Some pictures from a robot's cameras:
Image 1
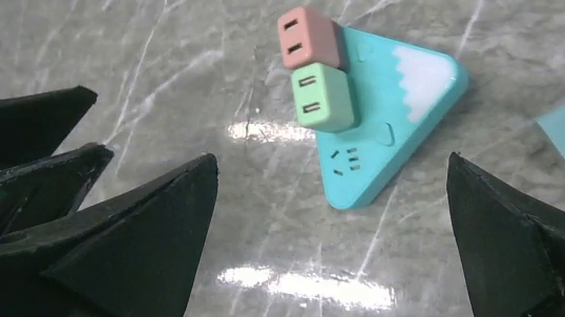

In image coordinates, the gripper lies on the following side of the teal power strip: left.
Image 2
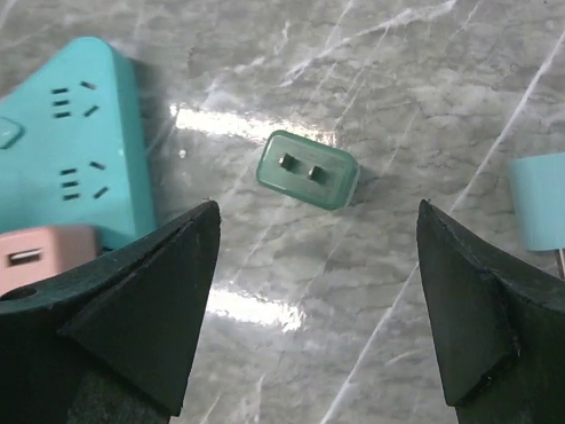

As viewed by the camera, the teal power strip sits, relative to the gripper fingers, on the left.
